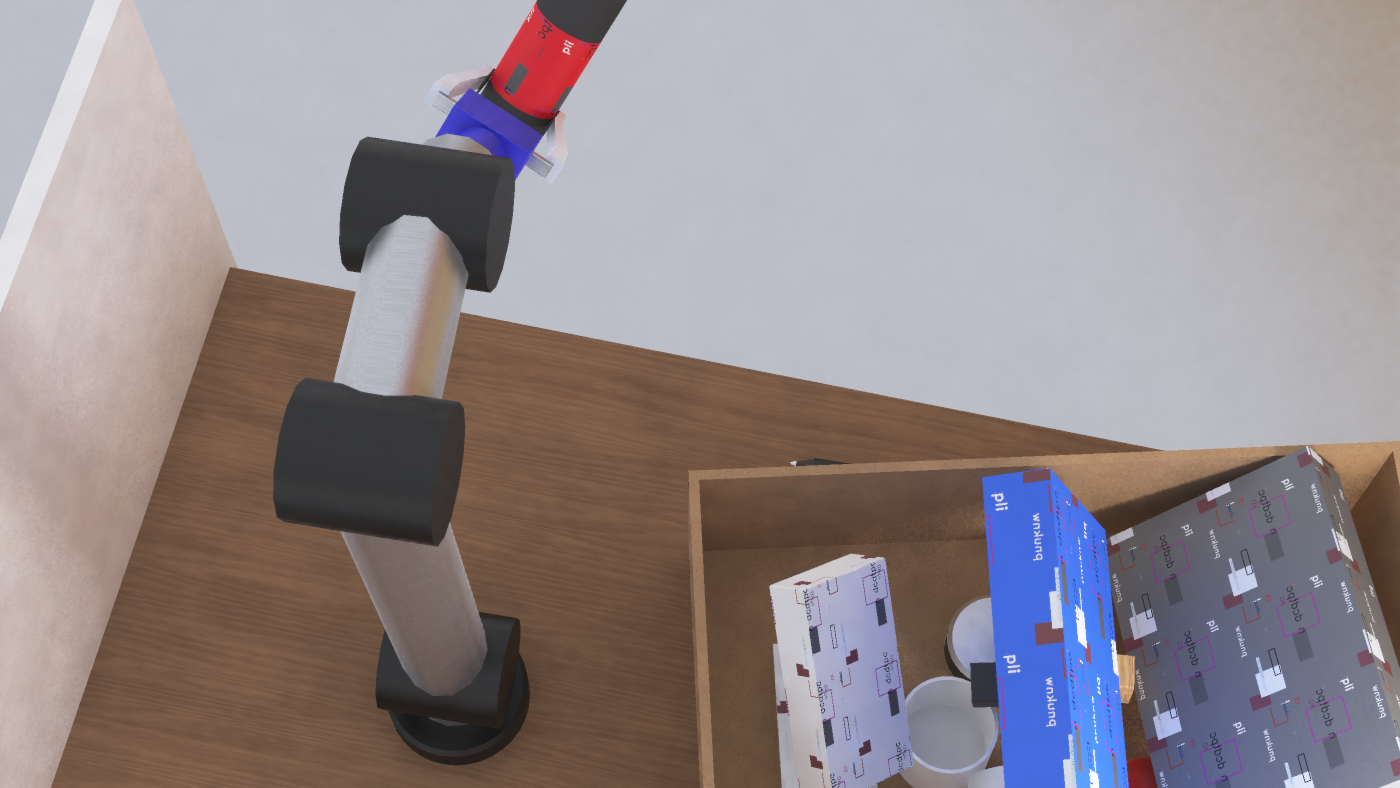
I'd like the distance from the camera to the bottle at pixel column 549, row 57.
178 cm
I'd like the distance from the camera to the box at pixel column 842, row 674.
181 cm
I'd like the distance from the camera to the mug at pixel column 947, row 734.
195 cm
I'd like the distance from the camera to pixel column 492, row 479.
207 cm
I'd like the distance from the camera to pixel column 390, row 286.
150 cm
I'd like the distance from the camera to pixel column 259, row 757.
196 cm
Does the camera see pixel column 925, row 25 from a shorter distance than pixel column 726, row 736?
No
